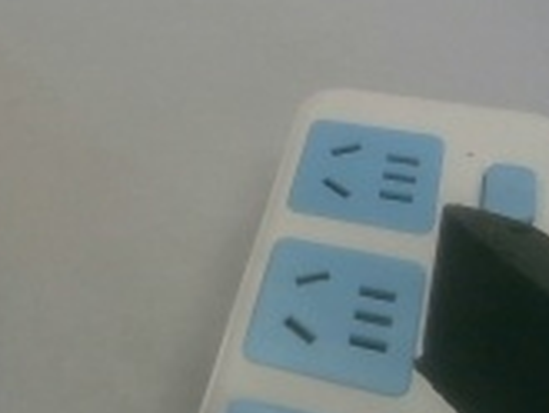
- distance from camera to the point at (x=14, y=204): 8.1 inches
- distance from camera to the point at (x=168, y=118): 9.2 inches
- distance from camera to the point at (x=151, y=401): 6.9 inches
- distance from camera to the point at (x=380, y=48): 10.4 inches
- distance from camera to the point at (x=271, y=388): 5.8 inches
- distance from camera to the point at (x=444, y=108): 7.9 inches
